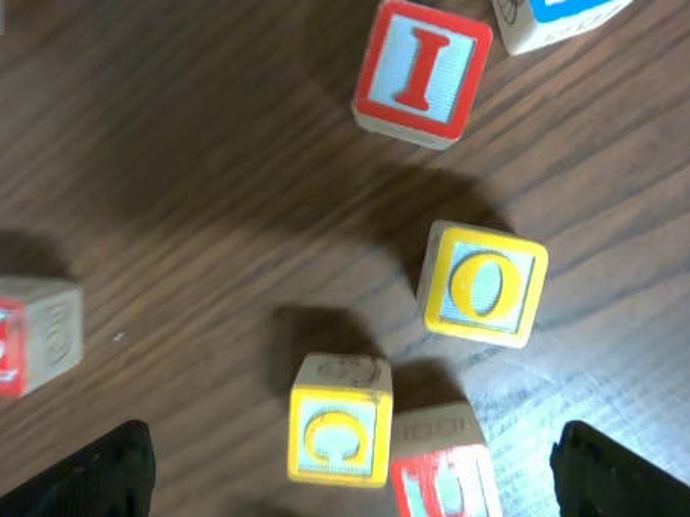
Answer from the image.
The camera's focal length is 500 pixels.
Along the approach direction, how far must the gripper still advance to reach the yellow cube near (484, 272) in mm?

50 millimeters

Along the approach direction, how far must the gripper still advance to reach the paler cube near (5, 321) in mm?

52 millimeters

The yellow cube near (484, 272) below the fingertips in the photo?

No

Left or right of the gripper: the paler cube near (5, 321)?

Left

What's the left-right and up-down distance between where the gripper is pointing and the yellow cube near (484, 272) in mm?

37 millimeters right, 14 millimeters up

